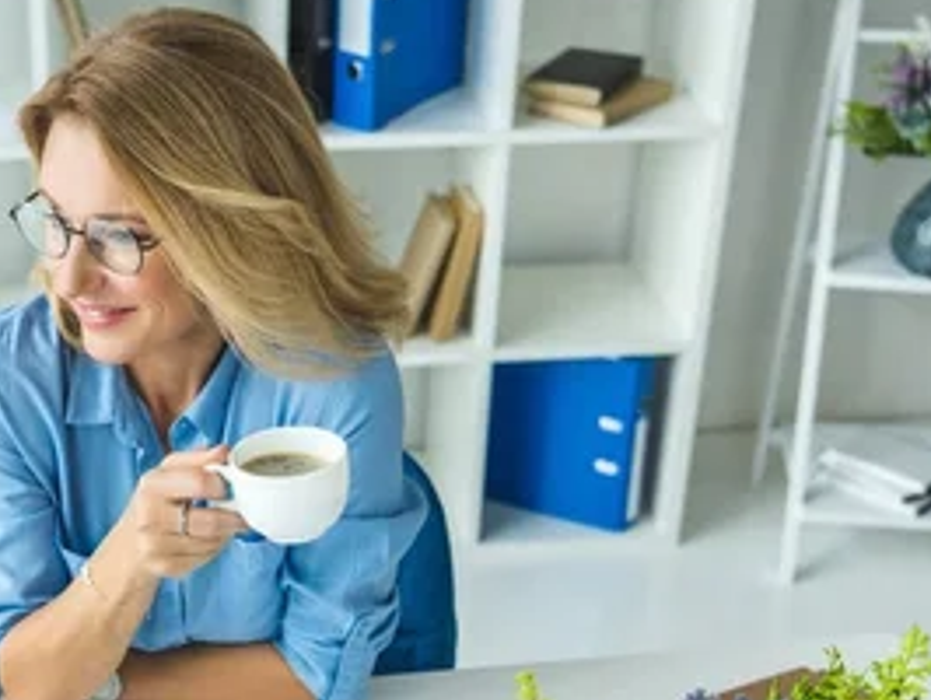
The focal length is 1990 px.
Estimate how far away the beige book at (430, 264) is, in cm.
328.5
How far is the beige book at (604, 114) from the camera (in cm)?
319.7
